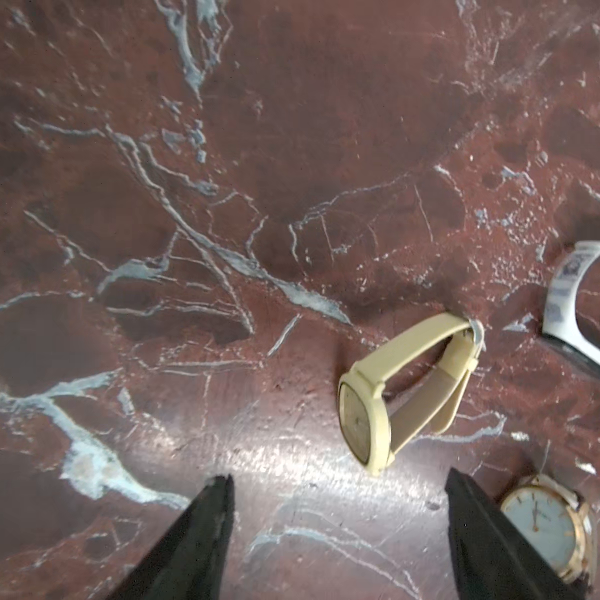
Query: For the white dial at pixel x=541, y=530 to be deleted by the crop, which half of the frame should be trimmed off, left or right?
Result: right
Query: Which direction in the picture, left or right, would the white dial at pixel x=541, y=530 travel if it were pushed directly toward the gripper?
Result: left
